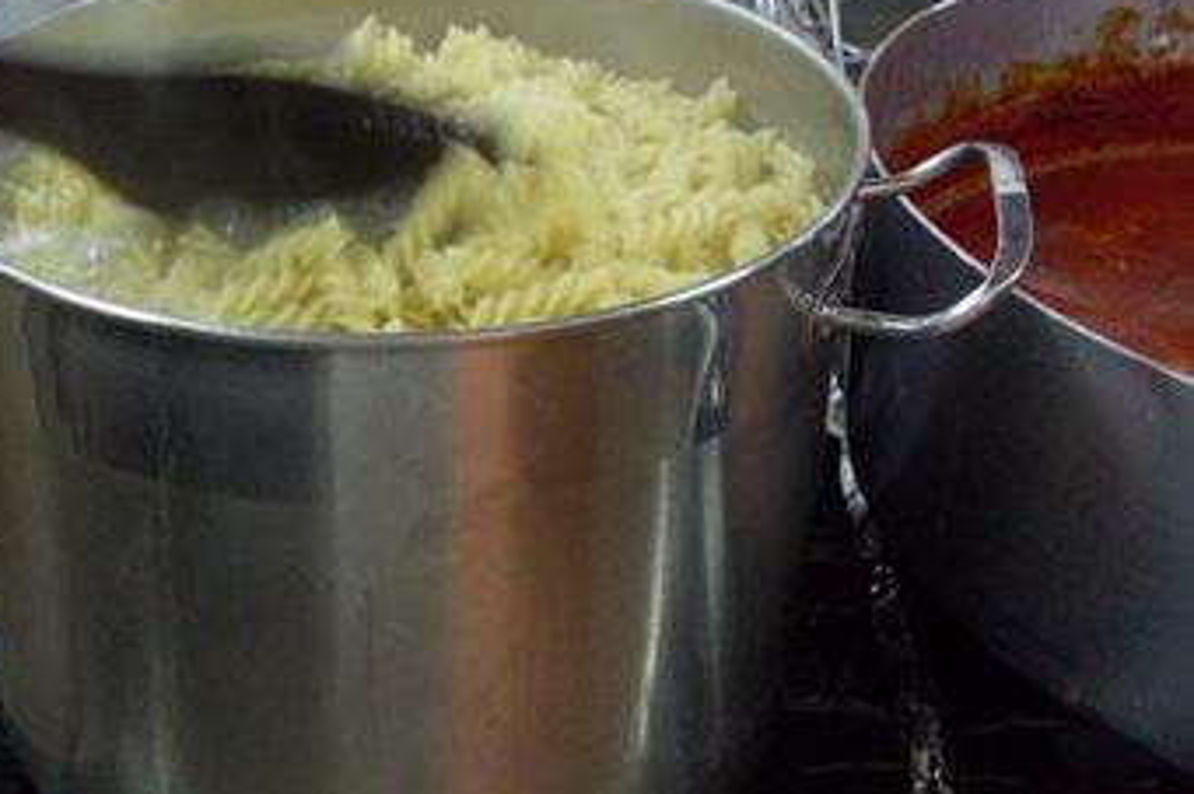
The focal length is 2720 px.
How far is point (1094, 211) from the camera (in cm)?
154.9
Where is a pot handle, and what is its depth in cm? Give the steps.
Position in the image: (999, 264)
Edge pixels: (880, 334), (1017, 155)
Apparent size = √((1017 − 880)² + (334 − 155)²) = 225 px
Real size ≈ 9.2 cm
Distance = focal length × real size / apparent size = 2720 × 9.2 / 225 = 111.2 cm
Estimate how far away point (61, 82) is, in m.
1.111
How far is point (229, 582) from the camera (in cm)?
106.6
